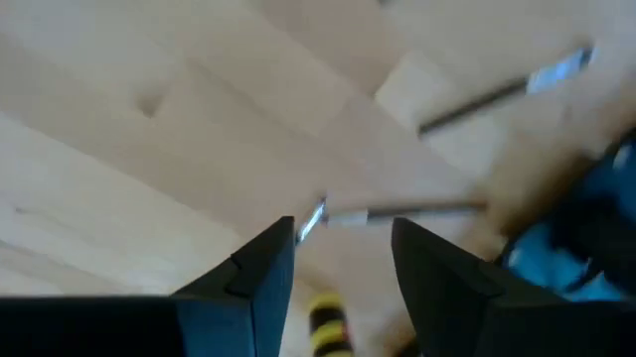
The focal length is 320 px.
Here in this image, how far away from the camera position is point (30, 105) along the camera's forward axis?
202mm

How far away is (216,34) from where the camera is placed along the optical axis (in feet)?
0.649

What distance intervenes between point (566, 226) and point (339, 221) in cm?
18.0

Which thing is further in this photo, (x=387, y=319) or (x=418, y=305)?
(x=387, y=319)

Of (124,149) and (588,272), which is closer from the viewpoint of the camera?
(124,149)

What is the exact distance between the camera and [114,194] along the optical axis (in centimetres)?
23.1

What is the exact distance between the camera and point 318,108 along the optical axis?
0.224m

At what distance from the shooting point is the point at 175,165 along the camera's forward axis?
228 mm

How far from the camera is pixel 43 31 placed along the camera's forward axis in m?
0.187

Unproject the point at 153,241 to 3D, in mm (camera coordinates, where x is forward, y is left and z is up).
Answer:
(250, 127, -51)

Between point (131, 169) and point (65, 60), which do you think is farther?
point (131, 169)

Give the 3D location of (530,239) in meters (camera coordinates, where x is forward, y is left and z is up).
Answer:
(0.263, -0.175, -0.052)

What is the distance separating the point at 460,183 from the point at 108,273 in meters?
0.292

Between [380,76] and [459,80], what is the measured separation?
58mm

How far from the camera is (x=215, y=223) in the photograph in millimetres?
250

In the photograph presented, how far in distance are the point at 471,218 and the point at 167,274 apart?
25.9cm

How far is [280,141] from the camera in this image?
230 millimetres
